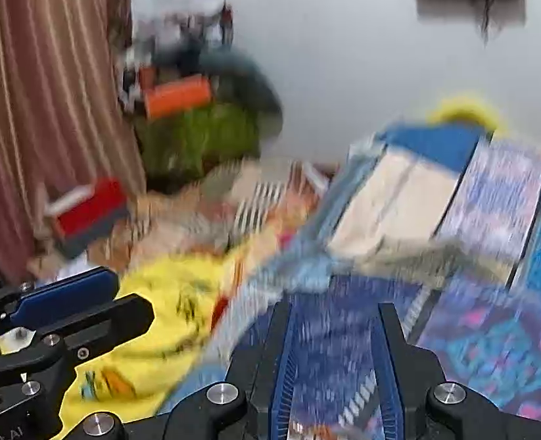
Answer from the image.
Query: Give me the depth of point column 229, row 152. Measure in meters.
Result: From the viewpoint of this photo, point column 229, row 152 is 1.84 meters away.
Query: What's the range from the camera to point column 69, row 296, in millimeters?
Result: Along the camera's viewing axis, point column 69, row 296 is 175 millimeters out.
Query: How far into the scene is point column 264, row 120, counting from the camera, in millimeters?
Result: Relative to the camera, point column 264, row 120 sits at a depth of 1991 millimeters.
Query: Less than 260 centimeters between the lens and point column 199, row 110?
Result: Yes
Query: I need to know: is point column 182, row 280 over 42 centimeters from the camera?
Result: Yes
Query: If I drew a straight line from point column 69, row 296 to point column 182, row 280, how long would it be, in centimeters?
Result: The distance from point column 69, row 296 to point column 182, row 280 is 50 centimeters.
